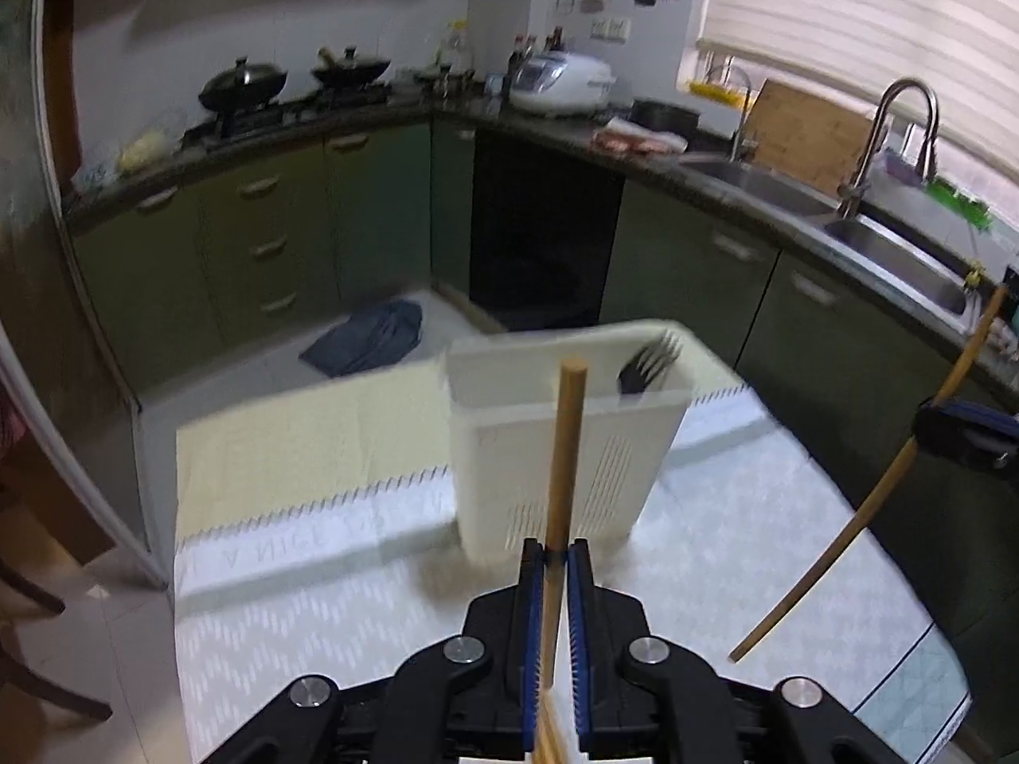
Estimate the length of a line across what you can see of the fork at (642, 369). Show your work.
True span ≈ 5.2 cm
Opposite edges: (619, 390), (676, 339)
Apparent span = sqrt((676 - 619)^2 + (390 - 339)^2) = 76 px
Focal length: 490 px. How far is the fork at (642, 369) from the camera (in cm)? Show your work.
Depth = focal length * true span / apparent span = 490 * 5.2 / 76 = 33.5 cm
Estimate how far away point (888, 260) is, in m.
0.894
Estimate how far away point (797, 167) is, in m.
1.104
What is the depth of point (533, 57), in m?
1.215
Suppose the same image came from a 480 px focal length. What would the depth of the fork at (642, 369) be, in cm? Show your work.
Depth = focal length * true span / apparent span = 480 * 5.2 / 76 = 32.8 cm
